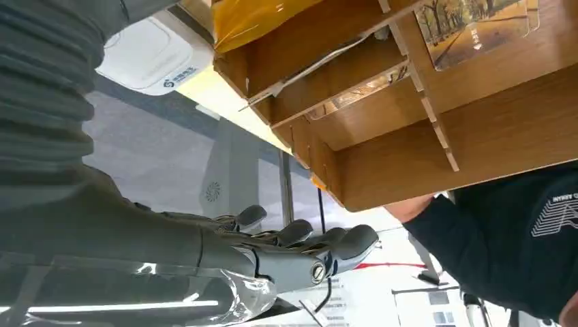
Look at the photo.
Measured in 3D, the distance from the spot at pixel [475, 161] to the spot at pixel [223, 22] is 19.7 cm.
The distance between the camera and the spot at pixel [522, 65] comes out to 20.1 cm.
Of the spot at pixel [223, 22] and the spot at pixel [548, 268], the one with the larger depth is the spot at pixel [548, 268].
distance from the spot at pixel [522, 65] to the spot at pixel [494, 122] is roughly 4.1 cm
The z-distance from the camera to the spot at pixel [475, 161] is 21.2 cm.
